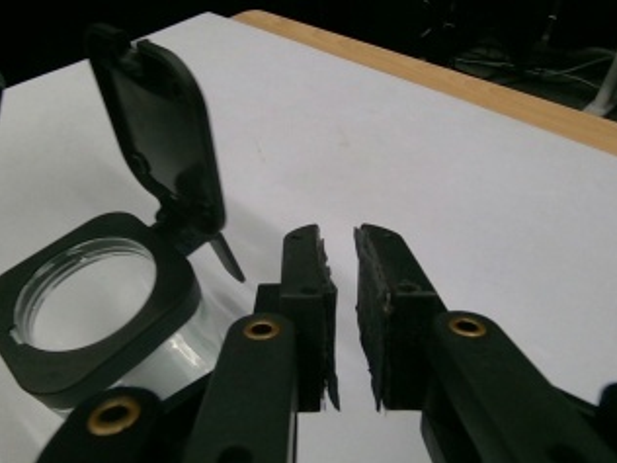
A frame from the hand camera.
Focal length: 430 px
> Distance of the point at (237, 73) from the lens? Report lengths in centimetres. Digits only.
46.6
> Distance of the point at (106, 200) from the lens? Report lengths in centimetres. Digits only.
33.4
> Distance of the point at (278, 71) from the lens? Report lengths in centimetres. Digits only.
46.3
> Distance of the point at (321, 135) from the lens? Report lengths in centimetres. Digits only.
37.6
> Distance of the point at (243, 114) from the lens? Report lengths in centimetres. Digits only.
40.7
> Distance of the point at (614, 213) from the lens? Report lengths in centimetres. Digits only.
29.4
